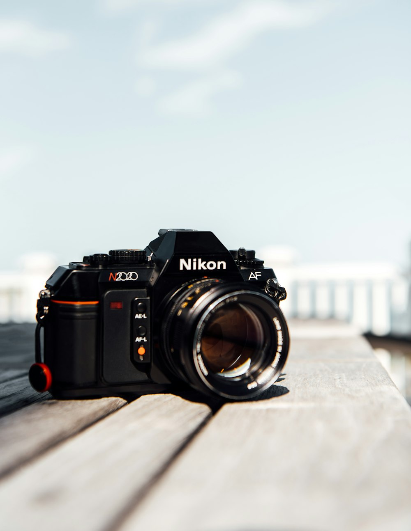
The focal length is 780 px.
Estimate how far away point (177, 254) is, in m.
0.455
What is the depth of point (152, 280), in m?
0.456
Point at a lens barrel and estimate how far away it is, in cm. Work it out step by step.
Pixel: (225, 338)
Endpoints: (166, 308), (281, 368)
Size in pixels = sqrt((281 - 166)^2 + (368 - 308)^2) = 130 px
True size: about 7.2 cm
Distance from the camera = focal length * true size / size in pixels = 780 * 7.2 / 130 = 43.2 cm
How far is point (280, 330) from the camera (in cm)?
43.4
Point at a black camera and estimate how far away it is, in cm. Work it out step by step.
Pixel: (160, 322)
Endpoints: (37, 333), (282, 314)
Size in pixels = sqrt((282 - 37)^2 + (333 - 314)^2) = 246 px
True size: about 13.9 cm
Distance from the camera = focal length * true size / size in pixels = 780 * 13.9 / 246 = 44.1 cm
